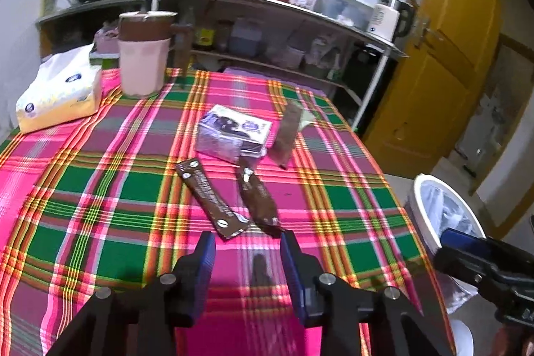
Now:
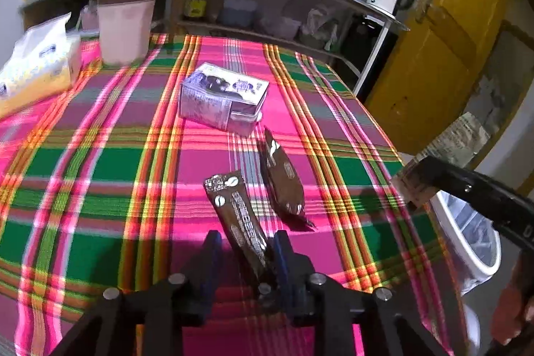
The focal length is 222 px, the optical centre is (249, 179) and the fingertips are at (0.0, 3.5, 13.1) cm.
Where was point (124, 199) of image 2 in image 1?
[148, 215]
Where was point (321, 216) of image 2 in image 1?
[308, 235]
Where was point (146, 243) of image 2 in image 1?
[167, 250]
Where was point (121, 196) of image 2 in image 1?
[145, 213]
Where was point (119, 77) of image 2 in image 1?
[138, 108]
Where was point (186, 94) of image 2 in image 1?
[203, 133]
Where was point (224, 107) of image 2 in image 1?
[235, 146]
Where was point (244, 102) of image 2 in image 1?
[252, 141]
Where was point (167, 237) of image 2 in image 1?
[184, 246]
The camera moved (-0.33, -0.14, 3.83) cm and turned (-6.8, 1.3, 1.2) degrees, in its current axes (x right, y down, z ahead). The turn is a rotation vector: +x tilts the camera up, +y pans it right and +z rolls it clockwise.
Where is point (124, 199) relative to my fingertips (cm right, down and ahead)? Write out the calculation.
Match in image 1: (148, 215)
Lens distortion: too large to triangulate
Estimated depth: about 13.1 cm
Right of the camera: about -8.4 cm
Down from the camera: about 1.4 cm
From the fingertips = (right, down, depth) - fingertips = (-8.4, 1.4, 13.1) - (0.0, 3.5, 13.1) = (-8.4, -2.1, 0.0) cm
If I closed now, would that point be between the fingertips? no
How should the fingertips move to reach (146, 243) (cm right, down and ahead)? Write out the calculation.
Match in image 1: (167, 250)
Lens distortion: too large to triangulate
Estimated depth: about 11.7 cm
Right of the camera: about -6.1 cm
Down from the camera: about 3.8 cm
From the fingertips = (right, down, depth) - fingertips = (-6.1, 3.8, 11.7) - (0.0, 3.5, 13.1) = (-6.1, 0.3, -1.4) cm
If I closed now, would that point be between the fingertips? no
